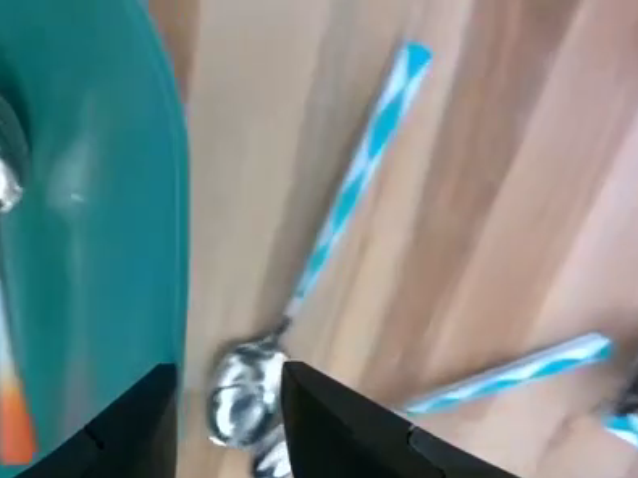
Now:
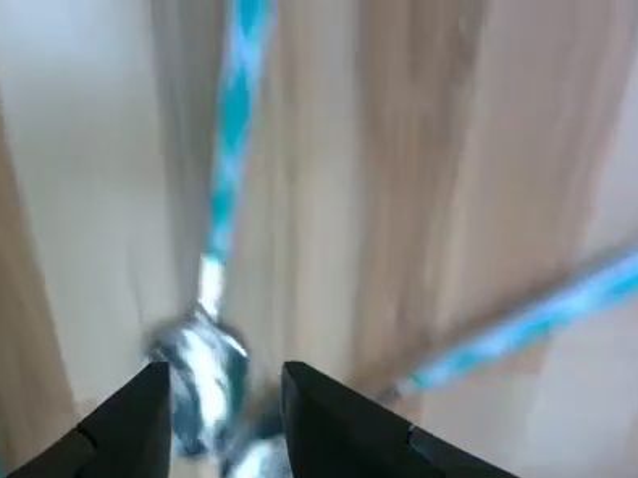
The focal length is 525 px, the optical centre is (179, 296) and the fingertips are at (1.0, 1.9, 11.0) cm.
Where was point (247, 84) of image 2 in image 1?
[360, 185]
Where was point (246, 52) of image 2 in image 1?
[366, 166]
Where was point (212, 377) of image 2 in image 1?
[258, 385]
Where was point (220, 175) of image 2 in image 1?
[321, 239]
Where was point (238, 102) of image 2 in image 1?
[350, 196]
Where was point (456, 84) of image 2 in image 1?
[479, 215]
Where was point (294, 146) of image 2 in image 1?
[369, 231]
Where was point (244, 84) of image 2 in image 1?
[358, 185]
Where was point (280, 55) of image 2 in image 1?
[379, 174]
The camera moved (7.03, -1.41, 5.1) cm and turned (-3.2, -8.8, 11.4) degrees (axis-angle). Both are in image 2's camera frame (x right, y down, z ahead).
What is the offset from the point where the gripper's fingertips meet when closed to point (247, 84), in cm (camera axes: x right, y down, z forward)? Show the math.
Same point in image 1: (360, 185)
Lens distortion: small
Without the rotation = (360, 185) rotated by (3.2, 8.8, -11.4) degrees = (428, 101)
Disparity in x = 428 − 247 = 181 px
Pixels from centre = 428 − 179 = 249 px
Depth = (focal length × move right − pixels from centre × move ahead) ÷ disparity = (525 × 7.03 − 249 × 5.1) ÷ 181 = (3690.75 − 1269.9) ÷ 181 = 2420.85 ÷ 181 = 13.4 cm
Right of the camera = (x − centre x) × depth ÷ focal length = (247 − 179) × 13.4 ÷ 525 = 1.7 cm
Down from the camera = (y − centre y) × depth ÷ focal length = (84 − 296) × 13.4 ÷ 525 = -5.4 cm
From the fingertips = (right, down, depth) − fingertips = (1.7, -5.4, 13.4) − (1.0, 1.9, 11.0) = (0.7, -7.3, 2.4) cm
Between the fingers? no
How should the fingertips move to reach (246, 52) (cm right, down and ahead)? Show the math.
Same point in image 1: (366, 166)
Lens distortion: small
Without the rotation = (366, 166) rotated by (3.2, 8.8, -11.4) degrees = (431, 79)
Disparity in x = 431 − 246 = 185 px
Pixels from centre = 431 − 179 = 252 px
Depth = (focal length × move right − pixels from centre × move ahead) ÷ disparity = (525 × 7.03 − 252 × 5.1) ÷ 185 = (3690.75 − 1285.2) ÷ 185 = 2405.55 ÷ 185 = 13.0 cm
Right of the camera = (x − centre x) × depth ÷ focal length = (246 − 179) × 13.0 ÷ 525 = 1.7 cm
Down from the camera = (y − centre y) × depth ÷ focal length = (52 − 296) × 13.0 ÷ 525 = -6.0 cm
From the fingertips = (right, down, depth) − fingertips = (1.7, -6.0, 13.0) − (1.0, 1.9, 11.0) = (0.7, -7.9, 2.0) cm
Between the fingers? no
